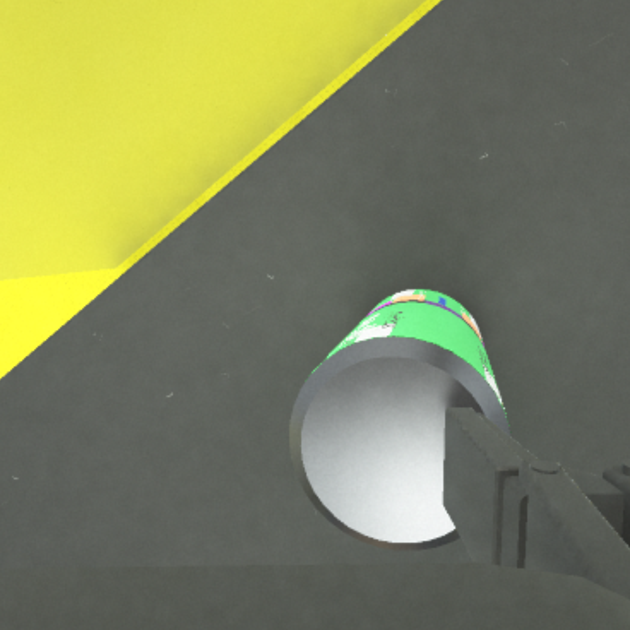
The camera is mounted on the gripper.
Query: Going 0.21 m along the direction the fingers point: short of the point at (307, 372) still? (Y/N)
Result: N
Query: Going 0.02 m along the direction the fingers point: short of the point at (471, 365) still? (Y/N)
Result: N
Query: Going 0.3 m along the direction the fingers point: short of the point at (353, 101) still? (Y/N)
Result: N
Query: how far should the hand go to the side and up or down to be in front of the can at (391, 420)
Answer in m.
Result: right 0.044, up 0.007
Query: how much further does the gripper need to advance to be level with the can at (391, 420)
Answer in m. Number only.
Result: 0.006
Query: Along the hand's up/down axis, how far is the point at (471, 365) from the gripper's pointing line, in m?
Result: up 0.020
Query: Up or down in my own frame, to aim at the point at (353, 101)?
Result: up
